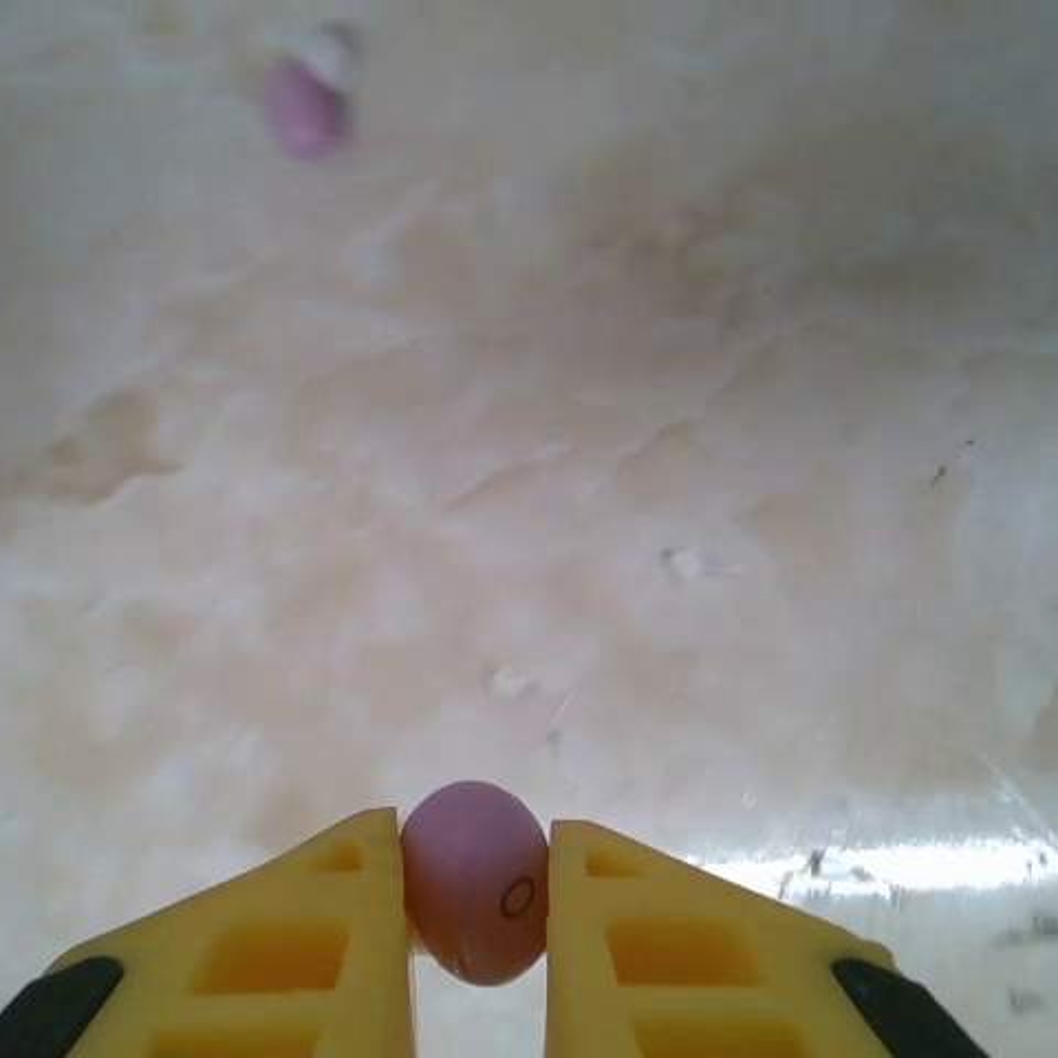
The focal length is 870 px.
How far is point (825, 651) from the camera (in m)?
0.181
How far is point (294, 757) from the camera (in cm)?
23.2
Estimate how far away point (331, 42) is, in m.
0.200
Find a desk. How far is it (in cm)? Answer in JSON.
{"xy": [761, 441], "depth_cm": 18.0}
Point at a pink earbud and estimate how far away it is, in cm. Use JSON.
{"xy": [477, 884], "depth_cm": 8.2}
